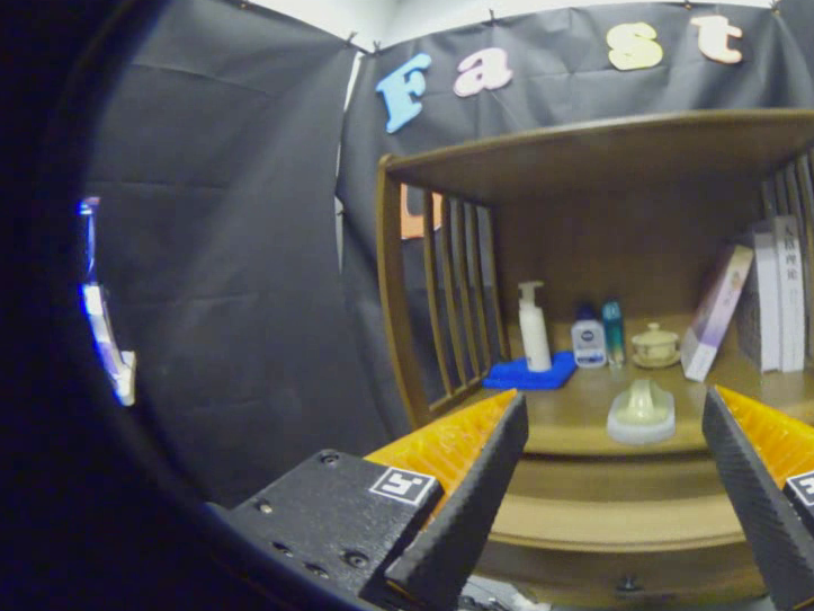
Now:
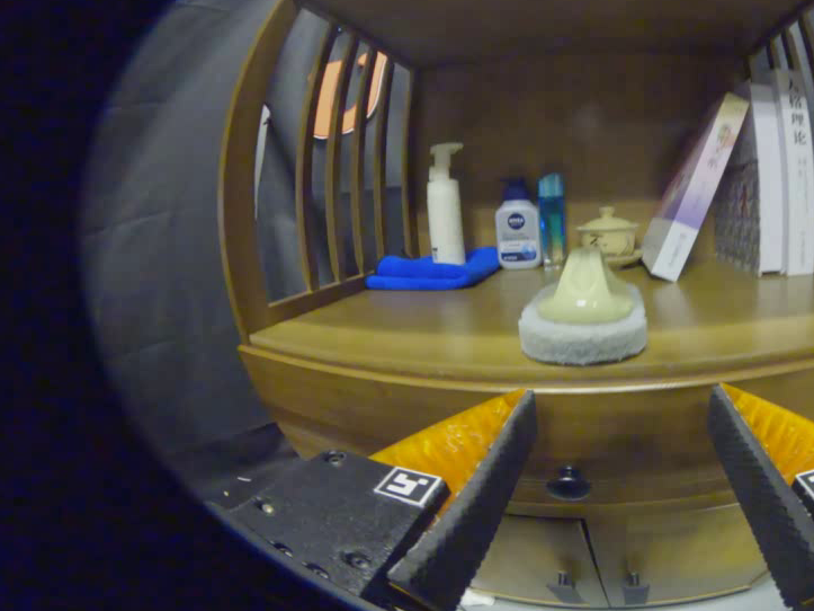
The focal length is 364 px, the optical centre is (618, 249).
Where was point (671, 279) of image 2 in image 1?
[699, 380]
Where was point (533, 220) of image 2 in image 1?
[599, 335]
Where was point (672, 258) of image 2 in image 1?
[700, 367]
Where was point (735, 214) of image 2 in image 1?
[749, 324]
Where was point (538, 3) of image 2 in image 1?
[589, 172]
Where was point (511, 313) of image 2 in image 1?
[588, 408]
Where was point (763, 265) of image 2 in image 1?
[765, 366]
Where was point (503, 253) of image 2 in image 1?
[579, 357]
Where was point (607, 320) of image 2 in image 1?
[653, 423]
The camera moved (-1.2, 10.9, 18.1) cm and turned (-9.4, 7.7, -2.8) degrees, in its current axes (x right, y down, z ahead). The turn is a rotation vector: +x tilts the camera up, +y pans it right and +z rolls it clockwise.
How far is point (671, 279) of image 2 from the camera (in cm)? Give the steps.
Same point in image 1: (699, 380)
Lens distortion: too large to triangulate
Estimated depth ≈ 37.8 cm
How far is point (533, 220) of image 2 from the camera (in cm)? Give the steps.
Same point in image 1: (599, 335)
Lens distortion: too large to triangulate
Estimated depth ≈ 48.8 cm
